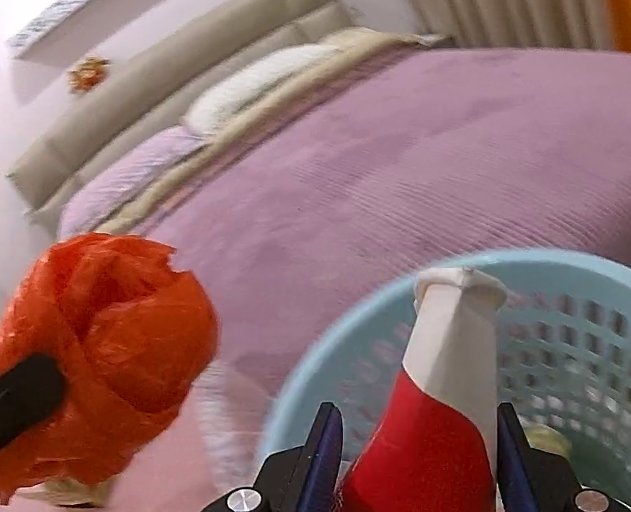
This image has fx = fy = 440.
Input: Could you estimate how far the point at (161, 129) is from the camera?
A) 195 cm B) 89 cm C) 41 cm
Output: A
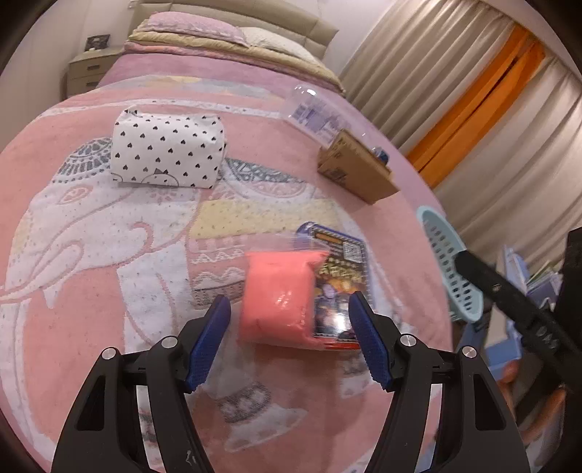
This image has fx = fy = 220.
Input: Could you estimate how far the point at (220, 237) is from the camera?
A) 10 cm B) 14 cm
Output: B
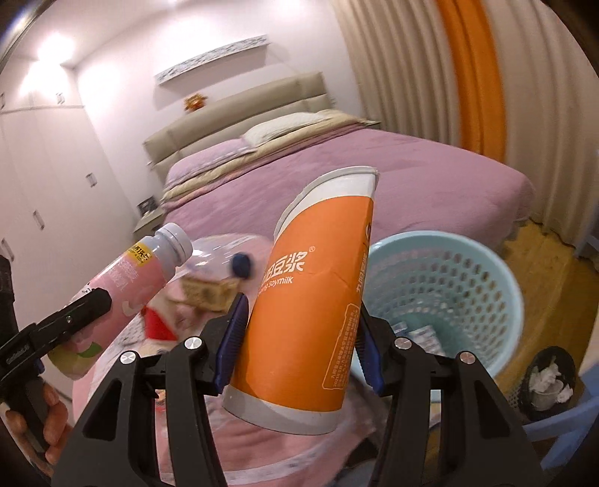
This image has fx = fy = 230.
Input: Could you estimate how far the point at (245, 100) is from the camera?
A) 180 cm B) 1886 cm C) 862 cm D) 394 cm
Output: A
